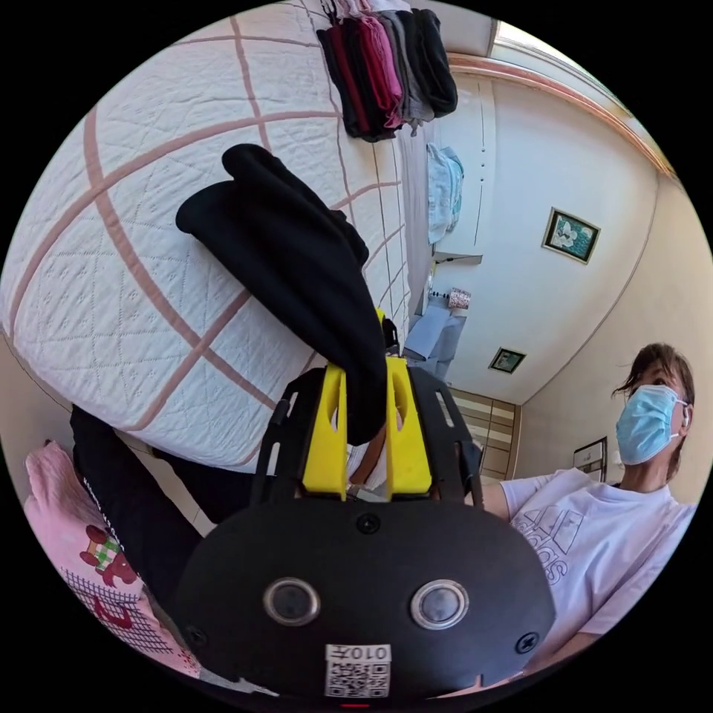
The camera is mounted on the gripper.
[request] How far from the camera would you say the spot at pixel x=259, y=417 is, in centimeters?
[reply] roughly 21.3 cm
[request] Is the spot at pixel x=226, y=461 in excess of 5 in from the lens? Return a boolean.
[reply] true
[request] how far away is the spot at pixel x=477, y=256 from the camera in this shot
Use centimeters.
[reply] roughly 136.1 cm
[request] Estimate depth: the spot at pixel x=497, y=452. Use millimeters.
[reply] roughly 2553 mm
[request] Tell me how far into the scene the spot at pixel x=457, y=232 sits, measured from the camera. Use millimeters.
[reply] roughly 1247 mm
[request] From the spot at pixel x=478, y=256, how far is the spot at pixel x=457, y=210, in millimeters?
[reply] roughly 466 mm
